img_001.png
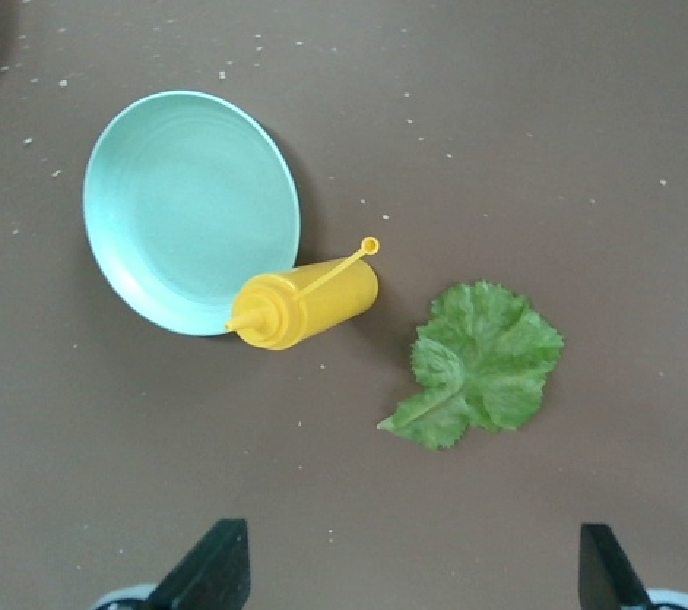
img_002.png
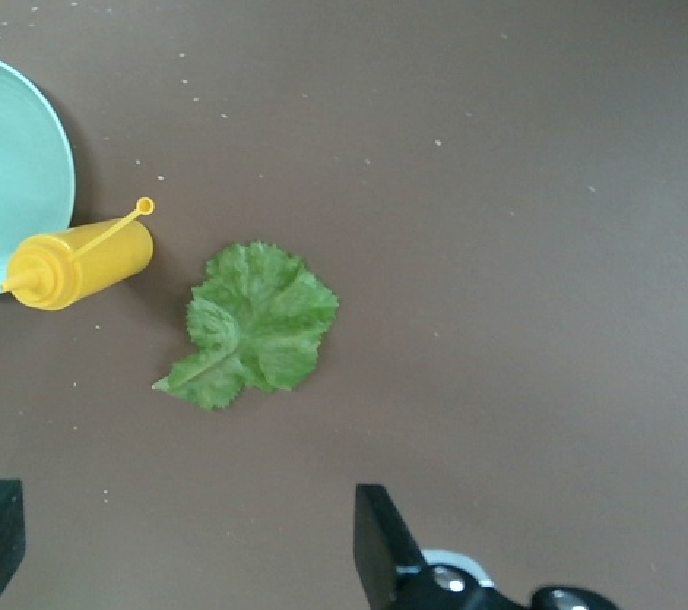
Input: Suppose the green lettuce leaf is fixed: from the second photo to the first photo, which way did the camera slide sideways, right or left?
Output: left
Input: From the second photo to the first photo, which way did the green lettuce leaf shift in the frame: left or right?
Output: right
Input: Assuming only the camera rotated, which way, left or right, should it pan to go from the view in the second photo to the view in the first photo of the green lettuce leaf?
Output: left
